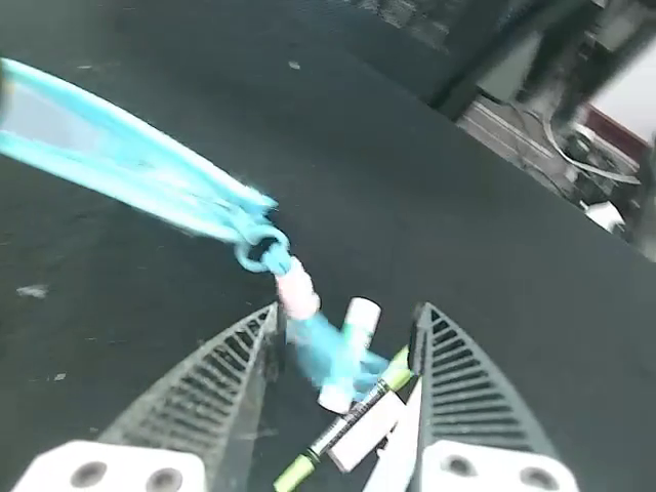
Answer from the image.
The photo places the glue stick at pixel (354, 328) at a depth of 34 centimetres.
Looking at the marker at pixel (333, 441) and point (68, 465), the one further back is the marker at pixel (333, 441).
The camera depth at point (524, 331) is 38 centimetres.
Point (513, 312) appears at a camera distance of 38 centimetres.
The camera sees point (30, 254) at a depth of 32 centimetres.
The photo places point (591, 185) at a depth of 135 centimetres.
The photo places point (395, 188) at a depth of 41 centimetres.
